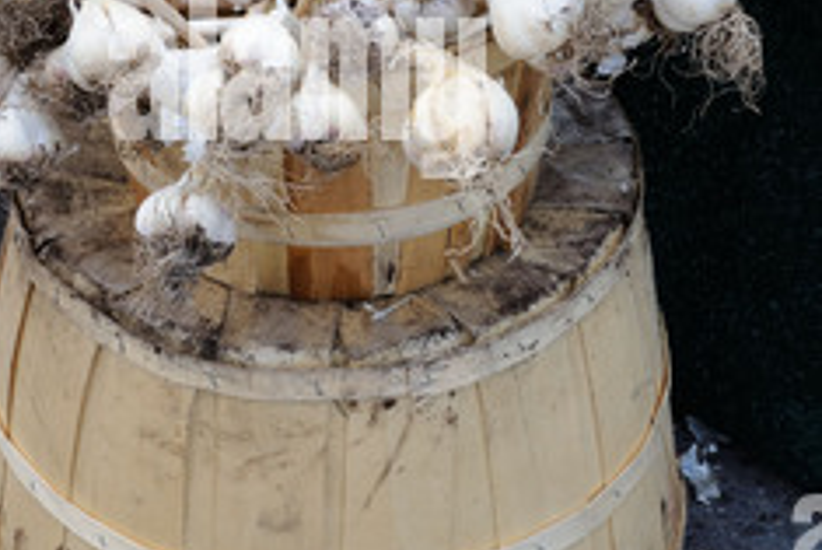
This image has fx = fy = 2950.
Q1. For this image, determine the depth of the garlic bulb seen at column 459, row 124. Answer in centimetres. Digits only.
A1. 168.0

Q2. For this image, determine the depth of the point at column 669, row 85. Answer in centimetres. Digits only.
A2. 220.3

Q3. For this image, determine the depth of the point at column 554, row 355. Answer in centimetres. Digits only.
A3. 189.9

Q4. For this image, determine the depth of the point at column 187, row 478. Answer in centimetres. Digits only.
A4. 188.6

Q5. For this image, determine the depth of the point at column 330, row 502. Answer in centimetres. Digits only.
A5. 187.1

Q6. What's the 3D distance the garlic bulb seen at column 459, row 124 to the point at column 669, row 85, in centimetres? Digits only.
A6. 55.6

